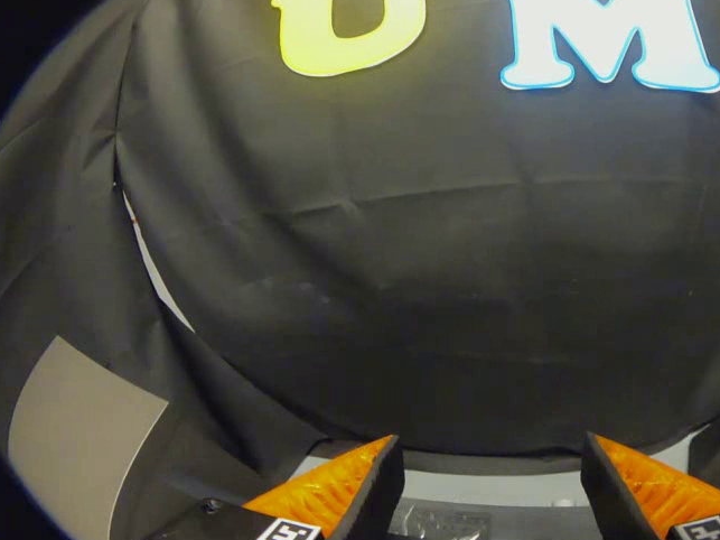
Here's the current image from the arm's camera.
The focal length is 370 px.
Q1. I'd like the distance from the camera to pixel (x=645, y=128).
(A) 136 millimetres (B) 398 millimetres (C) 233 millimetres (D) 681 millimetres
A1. (B)

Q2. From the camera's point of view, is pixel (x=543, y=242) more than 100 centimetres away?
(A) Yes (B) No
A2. (B)

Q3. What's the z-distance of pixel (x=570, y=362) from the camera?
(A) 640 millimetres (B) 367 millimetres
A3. (A)

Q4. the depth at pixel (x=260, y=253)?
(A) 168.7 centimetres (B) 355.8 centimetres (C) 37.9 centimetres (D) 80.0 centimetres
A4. (D)

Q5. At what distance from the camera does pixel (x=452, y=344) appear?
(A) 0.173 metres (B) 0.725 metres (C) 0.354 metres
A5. (B)

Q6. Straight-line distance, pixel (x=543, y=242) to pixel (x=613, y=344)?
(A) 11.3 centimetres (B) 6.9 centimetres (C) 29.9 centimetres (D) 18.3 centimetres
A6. (C)

